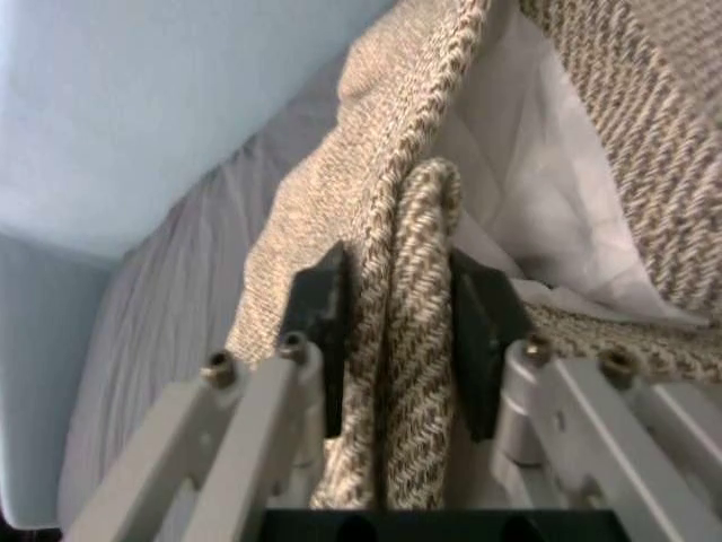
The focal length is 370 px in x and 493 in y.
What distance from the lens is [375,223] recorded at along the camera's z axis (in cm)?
12.7

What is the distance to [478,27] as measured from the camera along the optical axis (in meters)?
0.141

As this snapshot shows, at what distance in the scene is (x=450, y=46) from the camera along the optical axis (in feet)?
0.459

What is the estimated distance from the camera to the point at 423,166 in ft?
0.416

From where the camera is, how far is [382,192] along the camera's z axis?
0.127 m

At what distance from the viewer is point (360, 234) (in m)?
0.130

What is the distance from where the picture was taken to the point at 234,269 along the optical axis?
49.6 centimetres

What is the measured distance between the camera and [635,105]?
13.9 cm

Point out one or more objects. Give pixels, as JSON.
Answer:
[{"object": "white cloth", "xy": [529, 216]}]
